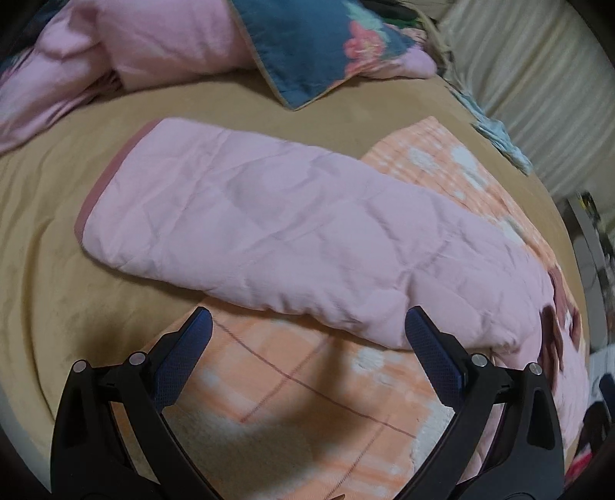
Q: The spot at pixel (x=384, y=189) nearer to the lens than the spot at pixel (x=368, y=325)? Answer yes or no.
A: No.
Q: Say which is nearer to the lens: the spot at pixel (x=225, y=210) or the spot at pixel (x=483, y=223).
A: The spot at pixel (x=225, y=210).
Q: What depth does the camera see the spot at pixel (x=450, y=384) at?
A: About 6.1 cm.
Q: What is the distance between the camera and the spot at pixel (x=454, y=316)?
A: About 13.9 cm.
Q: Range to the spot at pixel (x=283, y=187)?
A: About 15.7 cm.
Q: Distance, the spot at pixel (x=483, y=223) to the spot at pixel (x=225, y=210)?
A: About 28.1 cm.
